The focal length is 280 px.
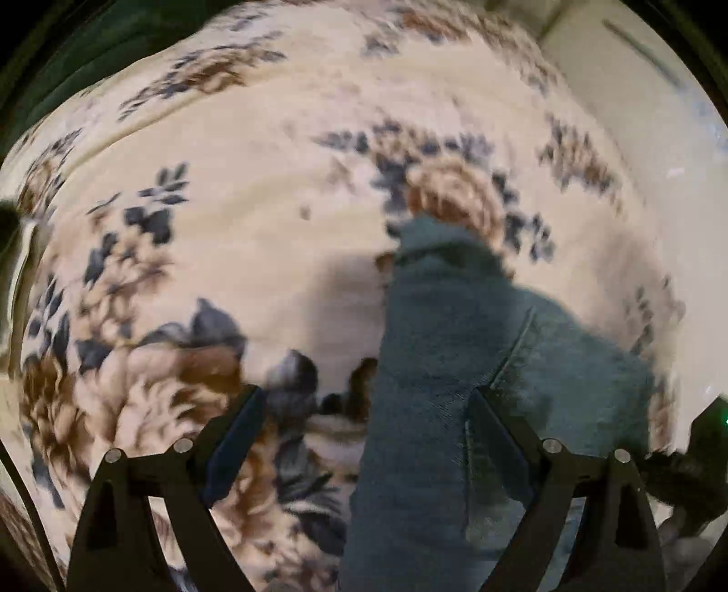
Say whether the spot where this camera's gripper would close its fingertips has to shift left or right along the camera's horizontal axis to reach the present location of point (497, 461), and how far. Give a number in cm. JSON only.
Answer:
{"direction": "right", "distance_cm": 4.7}

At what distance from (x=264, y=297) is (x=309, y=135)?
0.506 ft

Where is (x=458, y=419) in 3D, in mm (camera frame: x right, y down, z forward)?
(41, 48, 111)

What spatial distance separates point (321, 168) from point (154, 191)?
0.154 metres

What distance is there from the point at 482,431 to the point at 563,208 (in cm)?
27.9

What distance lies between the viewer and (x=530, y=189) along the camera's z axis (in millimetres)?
237

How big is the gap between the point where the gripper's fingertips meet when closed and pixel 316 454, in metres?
0.068

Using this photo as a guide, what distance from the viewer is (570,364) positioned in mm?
162

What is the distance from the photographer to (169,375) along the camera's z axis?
149 millimetres

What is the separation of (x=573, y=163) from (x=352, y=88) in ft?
1.012

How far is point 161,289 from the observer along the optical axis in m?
0.160

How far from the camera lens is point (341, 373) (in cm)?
17.1

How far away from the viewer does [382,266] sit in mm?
191

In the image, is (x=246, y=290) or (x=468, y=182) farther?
(x=468, y=182)

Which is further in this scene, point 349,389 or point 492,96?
point 492,96

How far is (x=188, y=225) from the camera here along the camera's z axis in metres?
0.177

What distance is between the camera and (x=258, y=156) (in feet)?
0.659

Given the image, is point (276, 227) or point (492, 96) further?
point (492, 96)

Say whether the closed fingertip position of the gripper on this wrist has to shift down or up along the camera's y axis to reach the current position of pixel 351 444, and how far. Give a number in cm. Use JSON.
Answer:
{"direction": "down", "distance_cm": 4.9}

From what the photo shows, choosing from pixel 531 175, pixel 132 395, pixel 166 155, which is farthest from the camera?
pixel 531 175

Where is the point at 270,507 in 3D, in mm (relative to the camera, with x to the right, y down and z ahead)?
(-62, 128, 142)

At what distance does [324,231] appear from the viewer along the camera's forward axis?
0.191 meters

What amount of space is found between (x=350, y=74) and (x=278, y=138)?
0.143 meters

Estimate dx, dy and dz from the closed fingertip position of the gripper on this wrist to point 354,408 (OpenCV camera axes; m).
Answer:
(-0.006, 0.026, 0.037)

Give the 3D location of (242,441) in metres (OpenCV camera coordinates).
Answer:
(-0.043, 0.046, 0.083)

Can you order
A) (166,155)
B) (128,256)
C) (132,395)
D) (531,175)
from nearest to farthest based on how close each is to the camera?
(132,395)
(128,256)
(166,155)
(531,175)

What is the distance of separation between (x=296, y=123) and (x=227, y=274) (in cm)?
16.1
